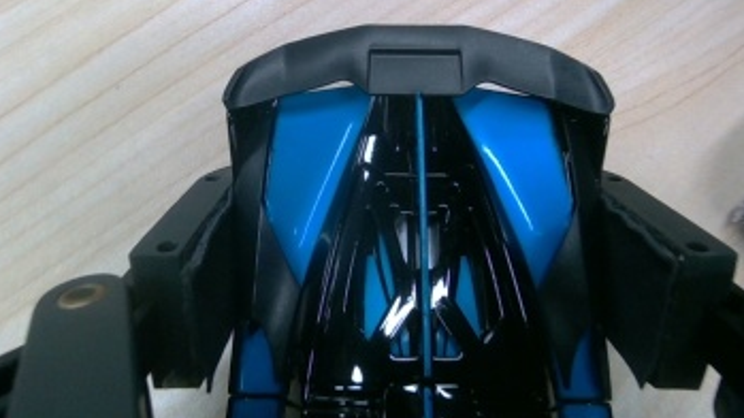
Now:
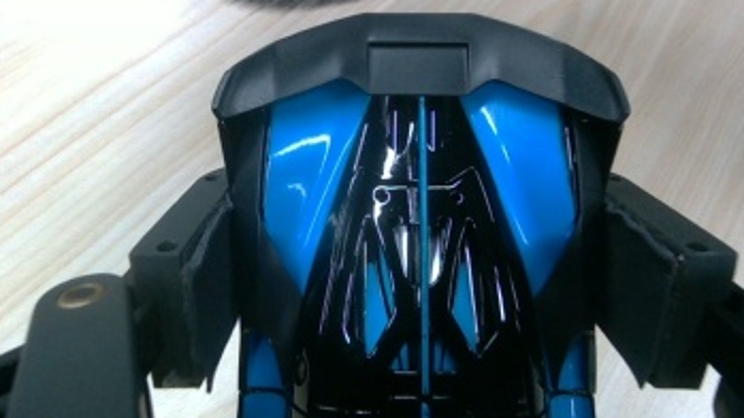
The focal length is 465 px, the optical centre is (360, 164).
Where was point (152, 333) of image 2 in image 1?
on the gripper
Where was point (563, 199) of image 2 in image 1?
moved
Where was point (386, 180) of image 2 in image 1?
moved
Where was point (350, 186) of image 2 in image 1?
moved
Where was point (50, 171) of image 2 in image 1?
[268, 6]
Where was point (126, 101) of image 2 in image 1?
out of view
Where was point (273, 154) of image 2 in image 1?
moved
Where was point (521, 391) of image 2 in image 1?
on the gripper
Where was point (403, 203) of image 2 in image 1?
moved
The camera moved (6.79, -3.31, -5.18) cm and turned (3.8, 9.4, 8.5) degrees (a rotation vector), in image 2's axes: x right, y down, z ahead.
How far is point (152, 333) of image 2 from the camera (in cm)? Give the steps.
Same point in image 1: it moves with the camera, so can't triangulate
Depth by eye ≈ 6.0 cm
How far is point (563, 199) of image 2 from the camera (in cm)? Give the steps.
Same point in image 1: it moved, so can't triangulate
Depth by eye ≈ 7.4 cm
